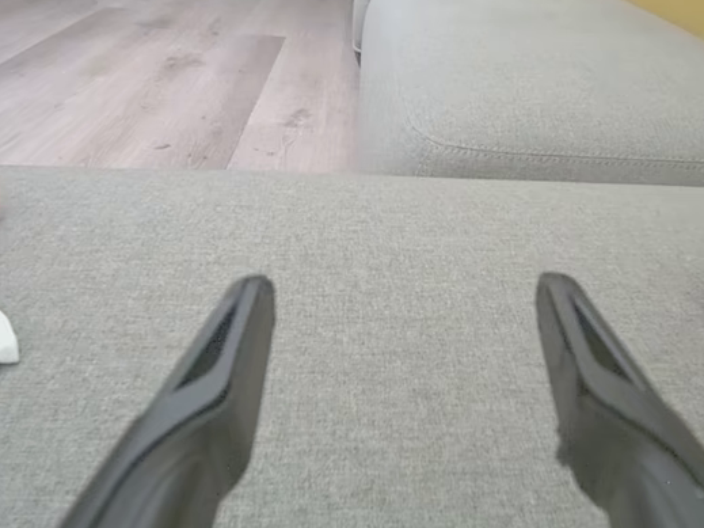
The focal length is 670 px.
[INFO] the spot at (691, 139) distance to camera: 61.8 cm
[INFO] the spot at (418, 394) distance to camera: 24.2 cm
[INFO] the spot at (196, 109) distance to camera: 160.9 cm
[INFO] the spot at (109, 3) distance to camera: 258.1 cm
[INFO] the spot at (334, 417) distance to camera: 23.2 cm
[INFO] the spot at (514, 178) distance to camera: 60.9 cm
